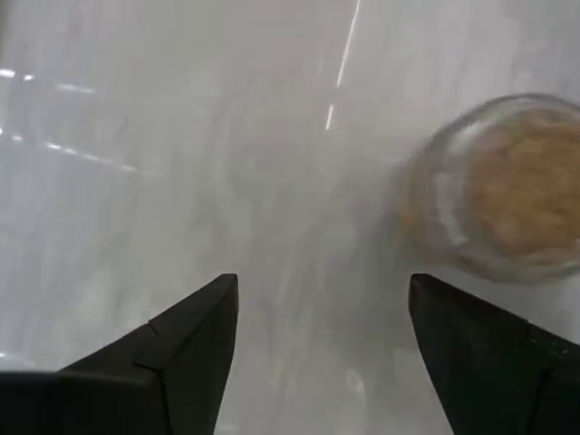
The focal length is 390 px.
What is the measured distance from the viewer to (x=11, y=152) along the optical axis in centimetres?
15.0

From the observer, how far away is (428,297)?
0.306 feet

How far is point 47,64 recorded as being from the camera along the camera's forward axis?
14.8 centimetres

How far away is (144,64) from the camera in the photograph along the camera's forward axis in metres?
0.144

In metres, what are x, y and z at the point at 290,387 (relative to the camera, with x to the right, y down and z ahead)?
(0.000, 0.060, 0.138)

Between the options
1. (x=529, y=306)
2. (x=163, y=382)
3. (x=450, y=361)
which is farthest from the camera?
(x=529, y=306)

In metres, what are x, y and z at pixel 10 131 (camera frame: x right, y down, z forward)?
(-0.108, -0.033, 0.150)

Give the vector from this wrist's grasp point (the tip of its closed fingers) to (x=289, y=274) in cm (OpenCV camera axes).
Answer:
(-1.0, 0.0, 2.9)

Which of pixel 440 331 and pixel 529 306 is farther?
pixel 529 306

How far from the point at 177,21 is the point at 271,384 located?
136 mm

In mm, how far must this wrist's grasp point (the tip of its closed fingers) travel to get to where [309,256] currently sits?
29

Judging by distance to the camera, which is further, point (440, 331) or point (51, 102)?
point (51, 102)

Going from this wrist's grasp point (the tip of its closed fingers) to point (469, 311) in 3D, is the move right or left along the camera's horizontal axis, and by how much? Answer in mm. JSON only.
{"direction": "right", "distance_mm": 27}

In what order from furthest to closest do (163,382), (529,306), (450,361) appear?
(529,306) → (450,361) → (163,382)

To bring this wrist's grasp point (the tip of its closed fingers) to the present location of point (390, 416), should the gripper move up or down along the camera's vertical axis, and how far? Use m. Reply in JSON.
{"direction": "down", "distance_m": 0.049}

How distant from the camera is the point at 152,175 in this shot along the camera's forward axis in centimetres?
14.4

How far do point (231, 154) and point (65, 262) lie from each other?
76mm

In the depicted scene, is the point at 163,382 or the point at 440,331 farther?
the point at 440,331

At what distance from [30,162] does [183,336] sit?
12.2cm

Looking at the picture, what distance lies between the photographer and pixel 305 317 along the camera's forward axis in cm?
13.8

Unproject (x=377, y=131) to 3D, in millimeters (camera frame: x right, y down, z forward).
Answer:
(30, -30, 135)

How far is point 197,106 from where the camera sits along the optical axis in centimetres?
14.2

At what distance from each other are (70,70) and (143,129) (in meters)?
0.037

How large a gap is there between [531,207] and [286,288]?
0.275 feet

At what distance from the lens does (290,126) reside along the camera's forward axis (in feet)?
0.453

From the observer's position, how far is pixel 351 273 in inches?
5.35
